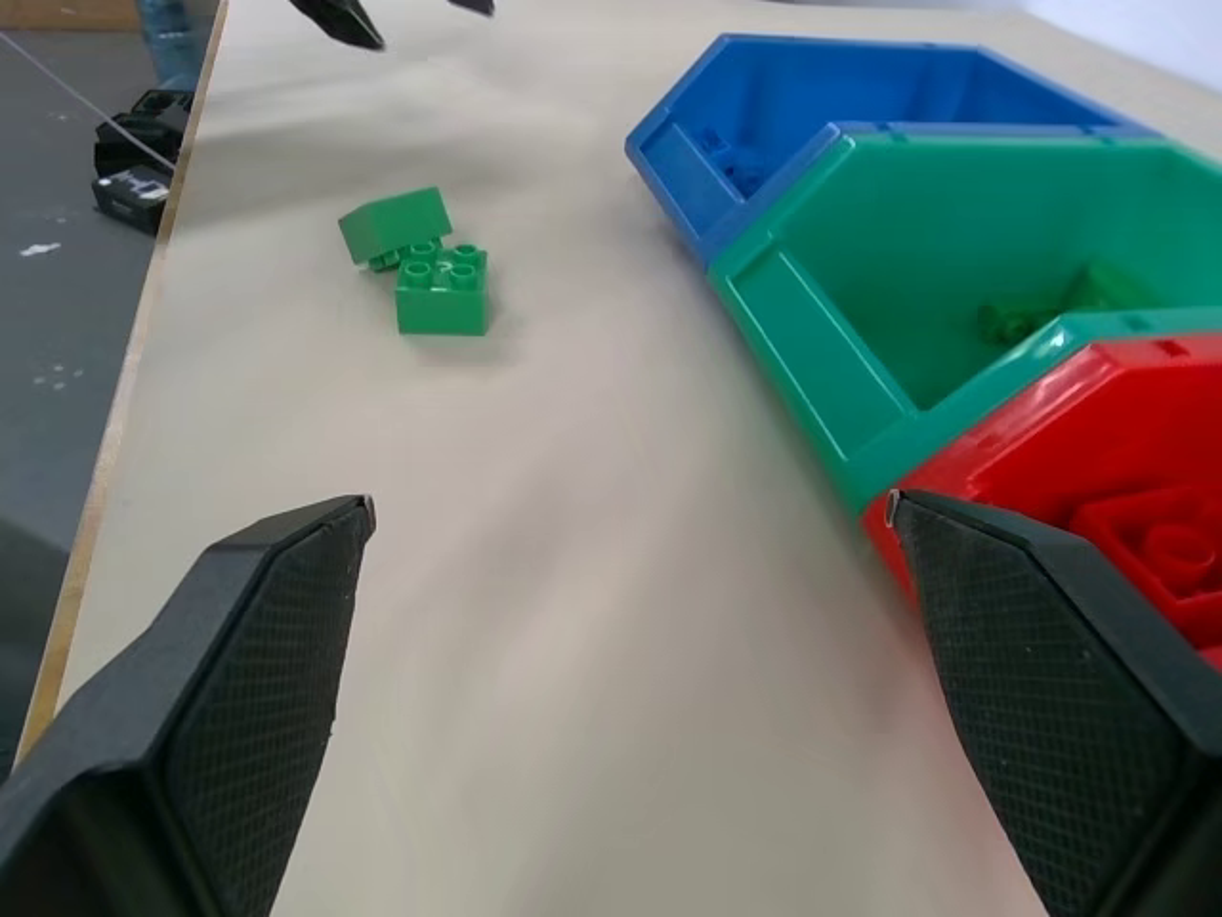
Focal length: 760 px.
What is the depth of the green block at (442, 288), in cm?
27.1
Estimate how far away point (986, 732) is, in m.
0.079
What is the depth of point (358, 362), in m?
0.260
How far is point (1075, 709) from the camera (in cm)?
6.6
